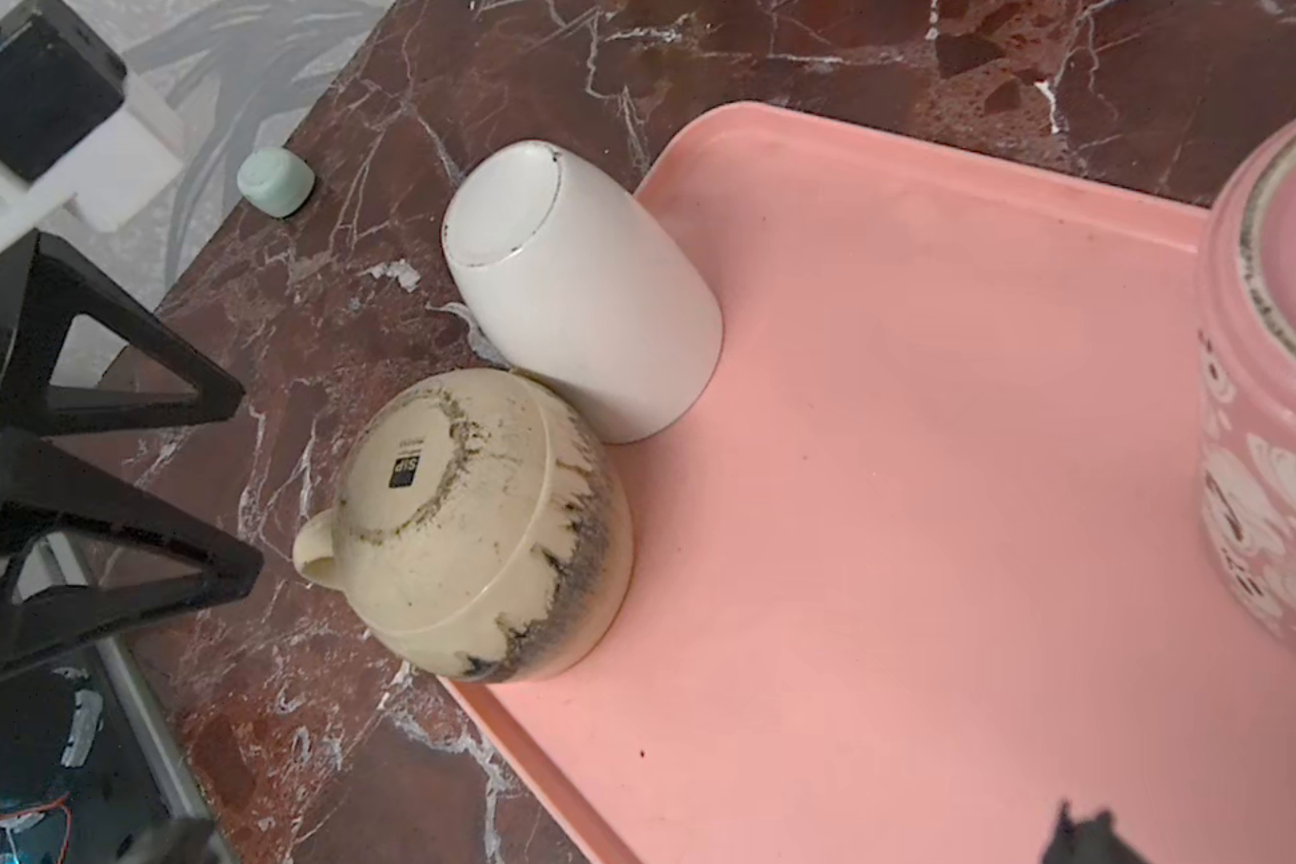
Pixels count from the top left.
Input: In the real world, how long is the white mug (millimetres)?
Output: 120
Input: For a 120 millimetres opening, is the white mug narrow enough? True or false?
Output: True
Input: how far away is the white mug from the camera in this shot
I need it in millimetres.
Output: 322
